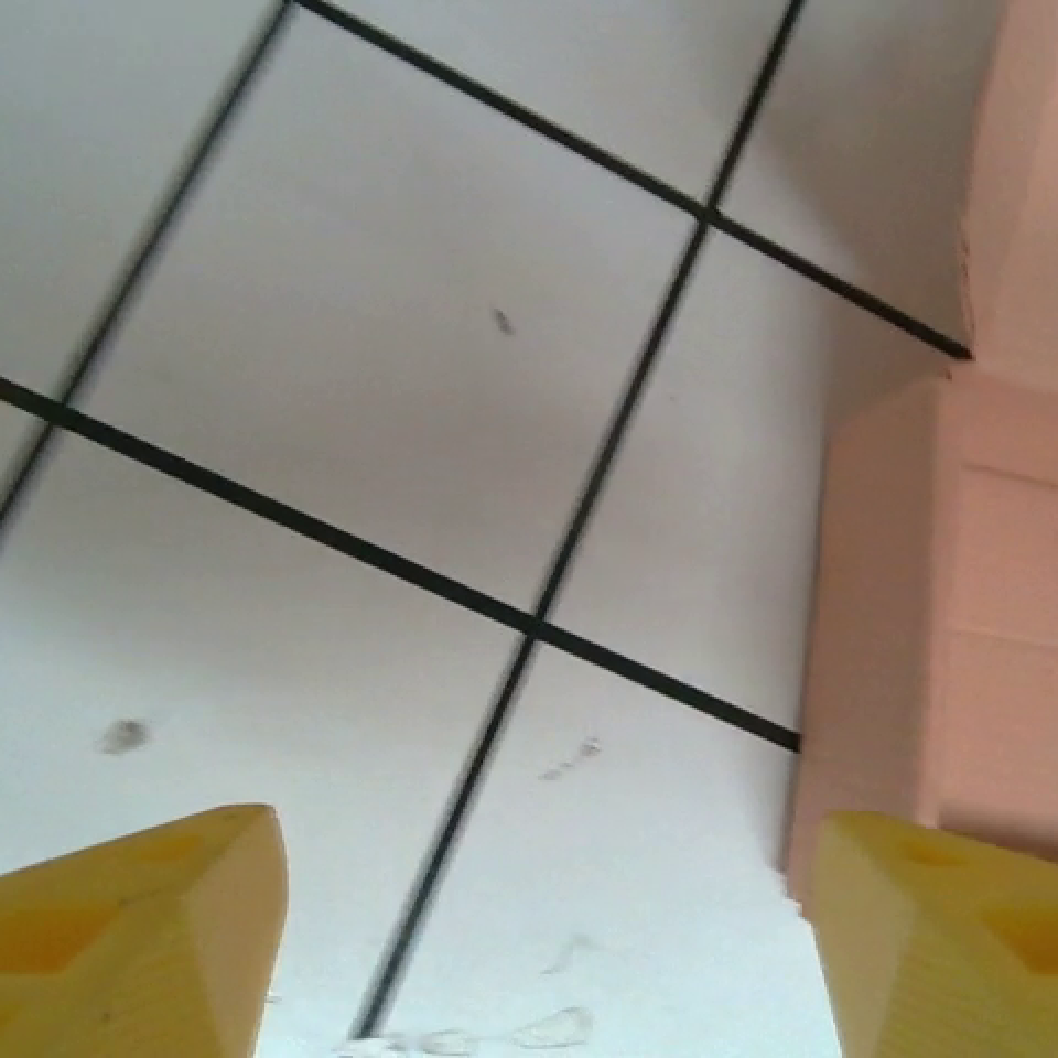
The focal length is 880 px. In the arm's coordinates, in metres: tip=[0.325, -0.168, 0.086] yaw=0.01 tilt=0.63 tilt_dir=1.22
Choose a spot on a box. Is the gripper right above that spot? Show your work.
Box: at (1026, 655)
Spot straight below the gripper: (441, 756)
Error right in the picture ≈ 0.134 m
Error up in the picture ≈ 0.019 m
Picture right, in the arm's axes = (cos(yaw), sin(yaw)) = (cos(0.01), sin(0.01)) = (1.000, 0.010)
Picture up, in the arm's axes = (-sin(yaw), cos(yaw)) = (-0.010, 1.000)
Move = error right × picture right + error up × picture up = 0.134 × (1.000, 0.010) + 0.019 × (-0.010, 1.000) = (0.134, 0.020) m
New position = tip + move = (0.325, -0.168) + (0.134, 0.020) = (0.459, -0.148) m
Length of the move = √(0.134² + 0.020²) = 0.135 m
Lined up (within 0.02 m)? 0.135 ≥ 0.02, so no
